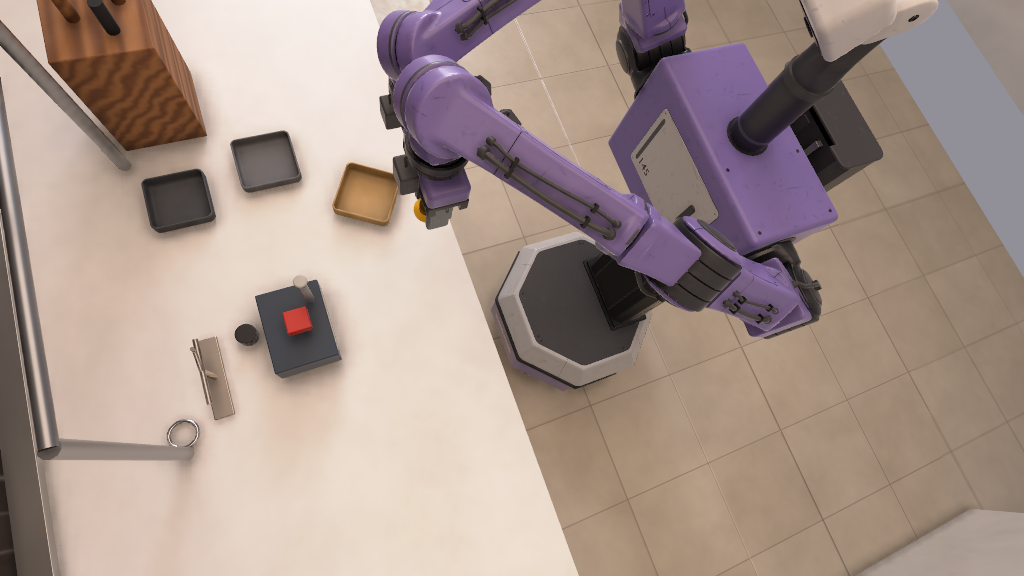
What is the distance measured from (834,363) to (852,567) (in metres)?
0.726

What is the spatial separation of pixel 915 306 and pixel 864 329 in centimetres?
29.8

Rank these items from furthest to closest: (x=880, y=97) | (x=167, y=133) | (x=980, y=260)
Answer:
(x=880, y=97) > (x=980, y=260) > (x=167, y=133)

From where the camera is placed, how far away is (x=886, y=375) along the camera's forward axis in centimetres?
214.9

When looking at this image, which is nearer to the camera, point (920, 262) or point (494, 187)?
point (494, 187)

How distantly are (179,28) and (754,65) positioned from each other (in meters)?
1.041

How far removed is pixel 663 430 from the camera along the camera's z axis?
6.251 ft

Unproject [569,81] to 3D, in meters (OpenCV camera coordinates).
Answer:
(0.245, -0.881, 2.294)

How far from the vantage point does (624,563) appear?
5.725ft

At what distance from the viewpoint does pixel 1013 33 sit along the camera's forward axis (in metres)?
2.722

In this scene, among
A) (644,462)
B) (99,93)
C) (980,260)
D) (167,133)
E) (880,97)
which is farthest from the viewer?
(880,97)

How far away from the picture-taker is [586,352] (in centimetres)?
167.5

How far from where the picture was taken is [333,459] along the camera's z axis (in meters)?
0.843

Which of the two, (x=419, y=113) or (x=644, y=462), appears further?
(x=644, y=462)

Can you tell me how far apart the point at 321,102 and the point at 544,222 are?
1.153 m

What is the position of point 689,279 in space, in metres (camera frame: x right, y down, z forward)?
(0.196, -0.009, 0.595)

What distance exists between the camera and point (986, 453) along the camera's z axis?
2.128 meters

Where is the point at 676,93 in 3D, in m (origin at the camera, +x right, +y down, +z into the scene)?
(0.254, -0.301, 0.832)

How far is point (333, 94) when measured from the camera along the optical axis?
1.037 m

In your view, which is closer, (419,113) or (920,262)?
(419,113)

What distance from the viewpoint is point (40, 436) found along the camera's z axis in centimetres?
48.5

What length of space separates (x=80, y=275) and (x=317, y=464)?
0.483m

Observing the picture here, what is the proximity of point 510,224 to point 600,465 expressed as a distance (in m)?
0.921
